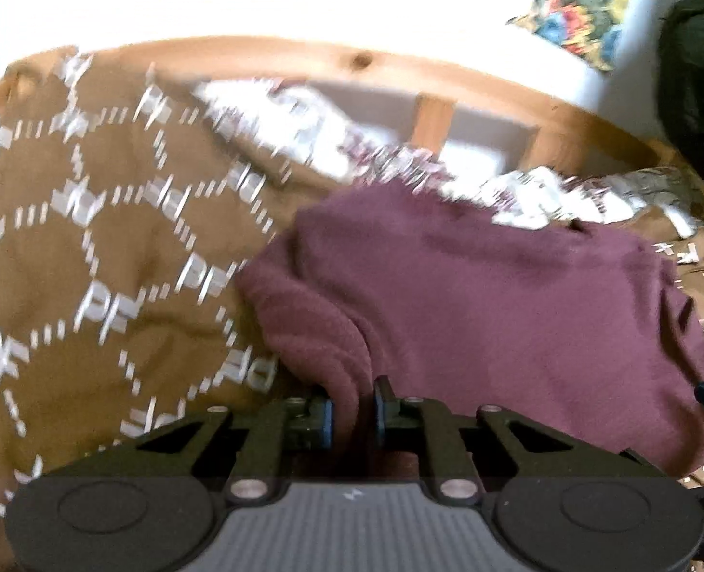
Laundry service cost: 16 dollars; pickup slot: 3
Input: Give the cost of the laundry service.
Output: 16 dollars
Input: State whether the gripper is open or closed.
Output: Mostly closed, pinching something
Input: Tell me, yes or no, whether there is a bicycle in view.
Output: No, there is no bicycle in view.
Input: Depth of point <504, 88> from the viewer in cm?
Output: 39.6
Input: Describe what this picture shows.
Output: A black gripper holds up a maroon cloth in front of brown patterned fabric, with a floral cloth and a curved wooden frame behind.
